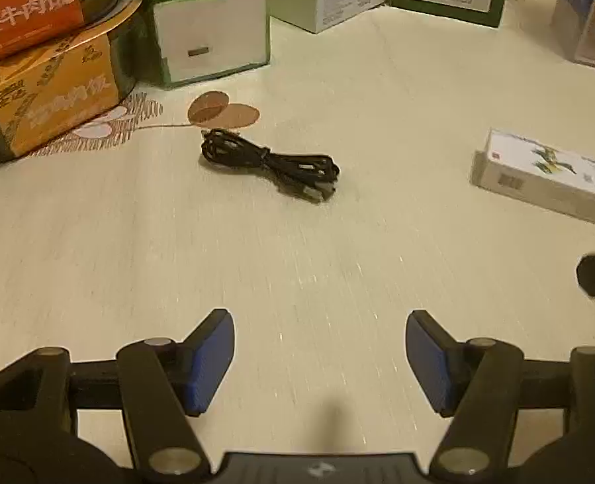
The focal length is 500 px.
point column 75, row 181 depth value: 0.330 m
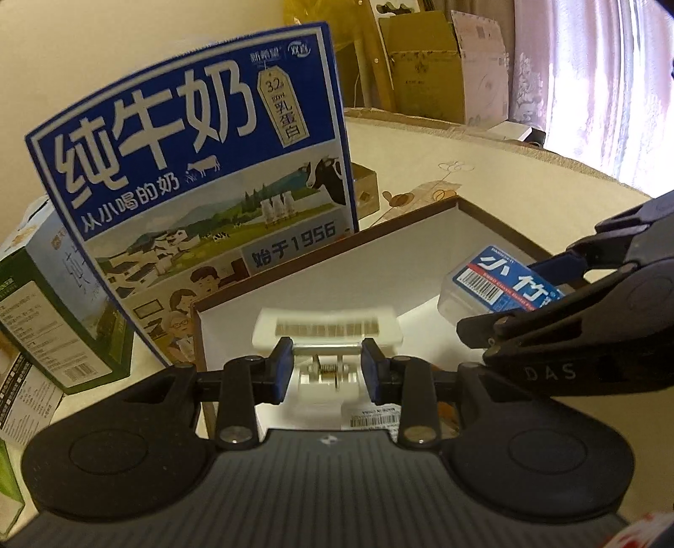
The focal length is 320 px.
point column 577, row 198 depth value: 0.439 m
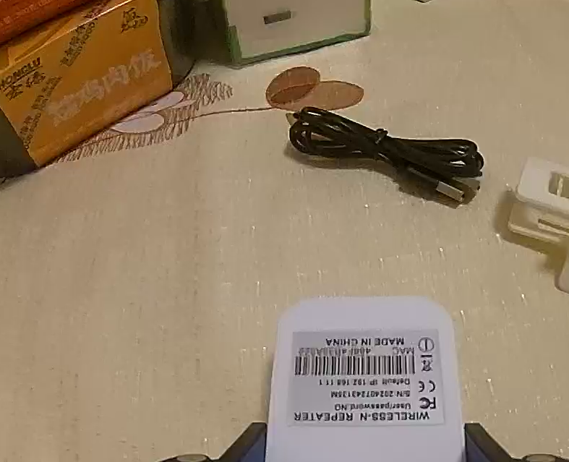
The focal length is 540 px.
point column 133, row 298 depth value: 0.229 m
